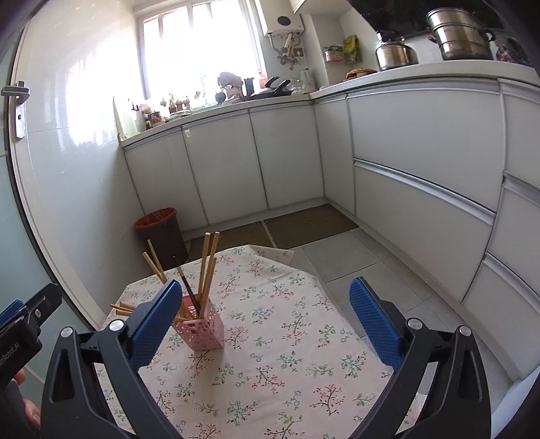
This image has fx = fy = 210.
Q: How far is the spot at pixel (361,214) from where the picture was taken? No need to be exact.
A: 99 centimeters
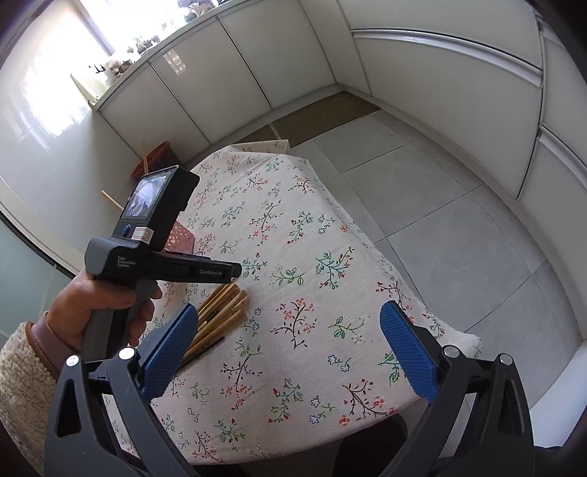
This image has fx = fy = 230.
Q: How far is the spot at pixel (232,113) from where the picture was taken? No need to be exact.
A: 105 centimeters
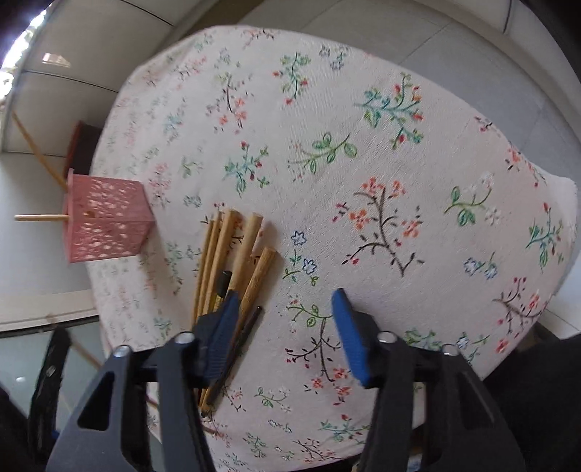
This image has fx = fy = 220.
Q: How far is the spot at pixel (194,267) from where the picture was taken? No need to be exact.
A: 18 centimeters
